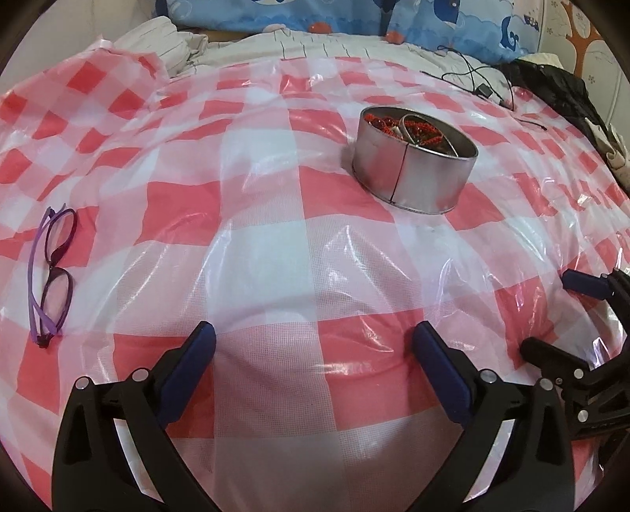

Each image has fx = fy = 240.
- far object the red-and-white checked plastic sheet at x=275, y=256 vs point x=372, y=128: Point x=372, y=128
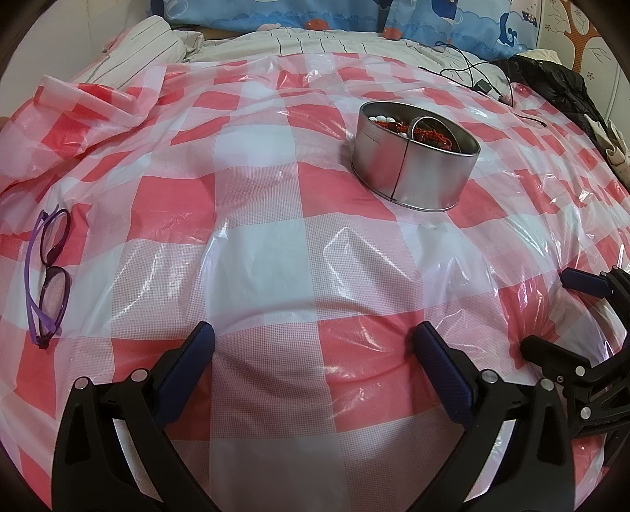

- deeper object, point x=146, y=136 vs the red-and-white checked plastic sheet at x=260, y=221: Point x=146, y=136
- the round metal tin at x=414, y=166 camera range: 13.8 cm
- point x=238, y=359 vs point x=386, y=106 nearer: Point x=238, y=359
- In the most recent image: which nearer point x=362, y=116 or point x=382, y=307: Point x=382, y=307
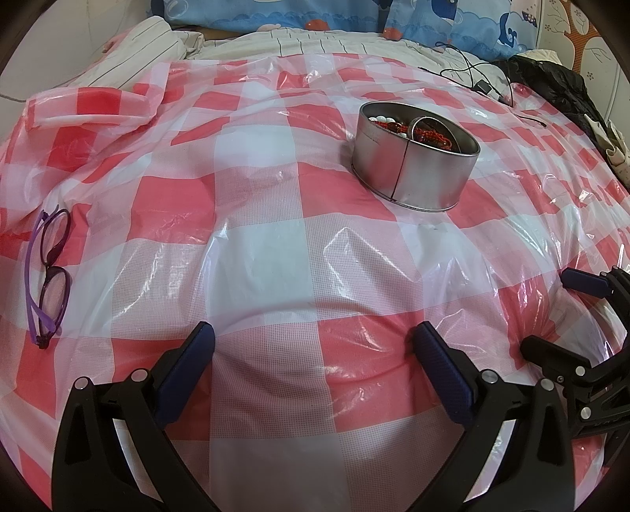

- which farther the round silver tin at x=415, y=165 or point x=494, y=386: The round silver tin at x=415, y=165
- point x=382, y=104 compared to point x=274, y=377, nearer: Point x=274, y=377
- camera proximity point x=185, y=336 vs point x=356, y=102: Point x=185, y=336
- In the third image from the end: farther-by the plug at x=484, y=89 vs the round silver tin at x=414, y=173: 29.1 cm
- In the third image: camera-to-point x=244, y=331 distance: 9.9 cm
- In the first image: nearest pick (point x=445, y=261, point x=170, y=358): Point x=170, y=358
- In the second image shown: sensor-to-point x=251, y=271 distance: 11.4 cm
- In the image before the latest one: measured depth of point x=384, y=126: 17.1 cm
